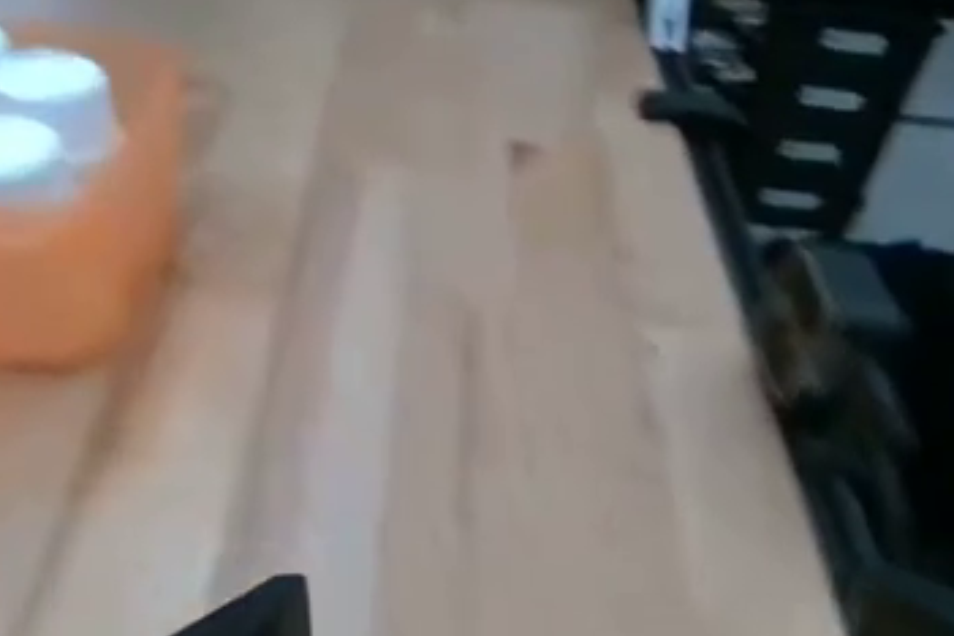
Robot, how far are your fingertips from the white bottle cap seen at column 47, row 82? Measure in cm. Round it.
27 centimetres
